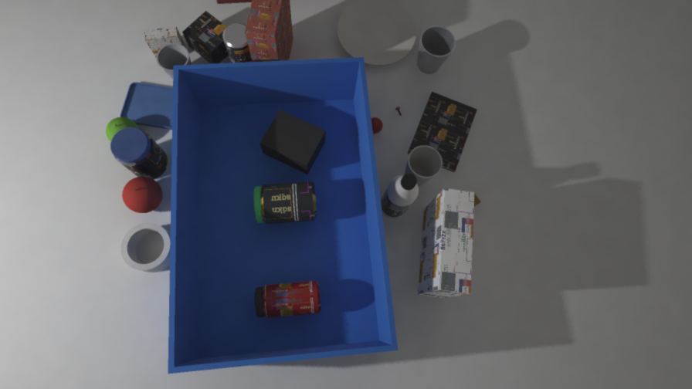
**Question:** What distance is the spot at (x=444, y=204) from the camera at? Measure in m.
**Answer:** 0.85 m

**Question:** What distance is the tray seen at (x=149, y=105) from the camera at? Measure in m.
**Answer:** 1.06 m

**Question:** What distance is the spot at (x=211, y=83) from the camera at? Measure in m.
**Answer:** 0.97 m

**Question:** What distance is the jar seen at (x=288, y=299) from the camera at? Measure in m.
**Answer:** 0.88 m

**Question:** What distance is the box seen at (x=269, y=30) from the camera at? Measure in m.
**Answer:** 0.89 m

